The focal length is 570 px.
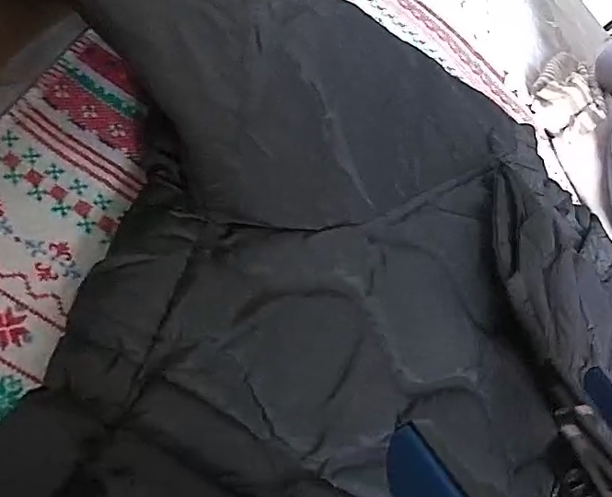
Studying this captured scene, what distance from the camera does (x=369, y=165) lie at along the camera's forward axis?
0.892ft

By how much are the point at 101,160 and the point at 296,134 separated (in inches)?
3.11

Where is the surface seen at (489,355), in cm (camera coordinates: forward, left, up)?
(28.0, -9.7, -5.3)

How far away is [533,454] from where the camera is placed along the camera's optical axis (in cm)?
26.6

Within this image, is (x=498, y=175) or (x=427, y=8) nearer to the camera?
(x=498, y=175)

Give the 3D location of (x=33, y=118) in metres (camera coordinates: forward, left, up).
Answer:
(0.196, 0.103, 0.052)

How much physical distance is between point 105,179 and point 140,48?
6.0 centimetres

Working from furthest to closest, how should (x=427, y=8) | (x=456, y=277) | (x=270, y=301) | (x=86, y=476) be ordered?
(x=427, y=8) → (x=456, y=277) → (x=270, y=301) → (x=86, y=476)

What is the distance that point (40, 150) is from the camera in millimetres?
193

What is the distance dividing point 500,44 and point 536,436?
1.554ft

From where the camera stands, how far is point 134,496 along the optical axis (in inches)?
5.83

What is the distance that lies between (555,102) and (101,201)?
48.4 centimetres

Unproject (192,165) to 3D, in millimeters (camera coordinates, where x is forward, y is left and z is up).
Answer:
(194, 39, 29)

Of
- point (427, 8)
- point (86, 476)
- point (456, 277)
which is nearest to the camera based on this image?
point (86, 476)

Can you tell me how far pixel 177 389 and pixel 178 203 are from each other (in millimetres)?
69

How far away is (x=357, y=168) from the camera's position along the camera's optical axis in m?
0.263

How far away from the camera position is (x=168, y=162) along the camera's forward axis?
21.1cm

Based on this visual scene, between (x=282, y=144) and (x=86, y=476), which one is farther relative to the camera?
(x=282, y=144)

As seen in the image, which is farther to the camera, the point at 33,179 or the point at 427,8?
the point at 427,8

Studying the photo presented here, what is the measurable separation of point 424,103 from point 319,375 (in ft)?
0.633

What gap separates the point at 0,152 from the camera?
0.181 metres

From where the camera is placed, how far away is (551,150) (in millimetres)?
526

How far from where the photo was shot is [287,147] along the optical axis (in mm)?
222
